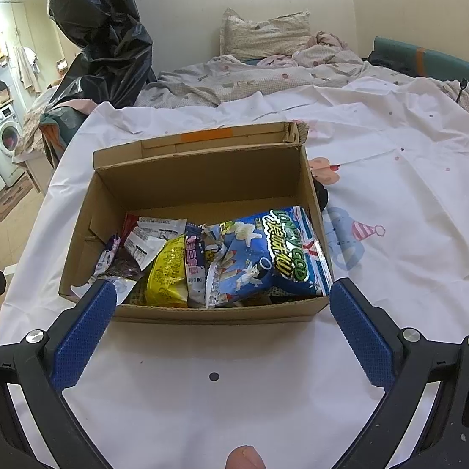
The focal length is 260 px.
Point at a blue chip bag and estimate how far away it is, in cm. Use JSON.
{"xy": [269, 249], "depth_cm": 21.4}
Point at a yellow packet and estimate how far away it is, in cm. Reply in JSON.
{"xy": [165, 289], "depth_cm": 24.2}
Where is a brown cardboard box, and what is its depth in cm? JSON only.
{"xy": [208, 176], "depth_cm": 34.4}
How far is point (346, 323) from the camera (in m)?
0.088
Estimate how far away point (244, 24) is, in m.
1.266
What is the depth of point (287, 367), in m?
0.224
